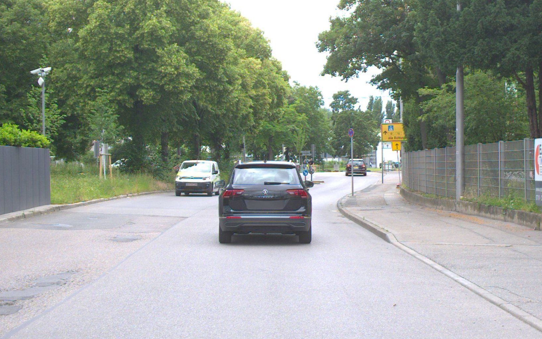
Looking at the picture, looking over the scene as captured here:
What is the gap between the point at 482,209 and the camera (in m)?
28.0

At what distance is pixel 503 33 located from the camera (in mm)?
27679

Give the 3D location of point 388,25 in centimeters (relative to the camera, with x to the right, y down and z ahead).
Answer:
(433, -528, 4183)

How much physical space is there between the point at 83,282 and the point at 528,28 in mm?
15584

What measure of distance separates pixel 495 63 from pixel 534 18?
1486mm

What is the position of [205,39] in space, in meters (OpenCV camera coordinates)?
(-3.60, -7.12, 62.54)

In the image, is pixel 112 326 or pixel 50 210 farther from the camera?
pixel 50 210

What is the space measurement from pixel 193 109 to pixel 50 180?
36998 mm

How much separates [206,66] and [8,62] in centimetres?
1091

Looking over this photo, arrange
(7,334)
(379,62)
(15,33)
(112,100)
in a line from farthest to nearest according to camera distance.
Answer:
(15,33), (112,100), (379,62), (7,334)

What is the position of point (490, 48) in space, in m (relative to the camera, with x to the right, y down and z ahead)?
(5.33, -2.91, 27.47)

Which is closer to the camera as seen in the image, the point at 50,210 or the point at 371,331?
the point at 371,331

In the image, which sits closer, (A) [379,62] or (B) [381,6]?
(B) [381,6]

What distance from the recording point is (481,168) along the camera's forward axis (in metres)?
29.3

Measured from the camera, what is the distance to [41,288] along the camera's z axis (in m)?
14.5

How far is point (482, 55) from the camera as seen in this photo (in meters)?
27.8

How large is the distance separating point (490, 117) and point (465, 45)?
4.47 metres

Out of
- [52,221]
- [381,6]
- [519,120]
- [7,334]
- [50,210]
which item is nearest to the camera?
[7,334]

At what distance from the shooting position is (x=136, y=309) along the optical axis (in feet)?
39.6

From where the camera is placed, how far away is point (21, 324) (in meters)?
10.9

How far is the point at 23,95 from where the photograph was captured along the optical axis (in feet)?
206

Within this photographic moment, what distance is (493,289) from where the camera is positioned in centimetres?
1388

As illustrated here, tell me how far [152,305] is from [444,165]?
24.2m
